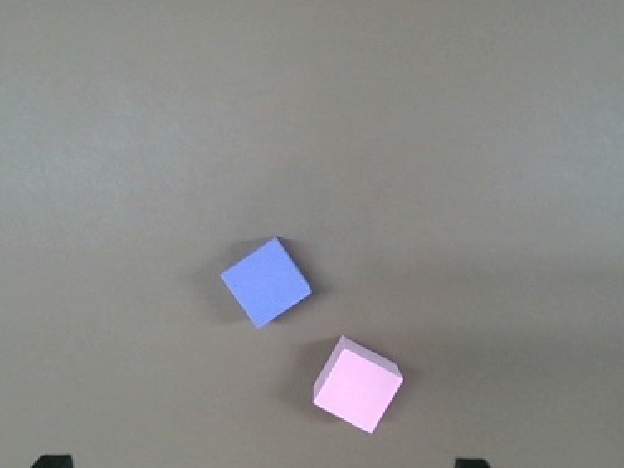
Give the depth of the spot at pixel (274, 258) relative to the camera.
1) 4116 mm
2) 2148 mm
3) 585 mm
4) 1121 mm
3) 585 mm
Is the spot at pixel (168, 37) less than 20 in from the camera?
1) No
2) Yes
1) No
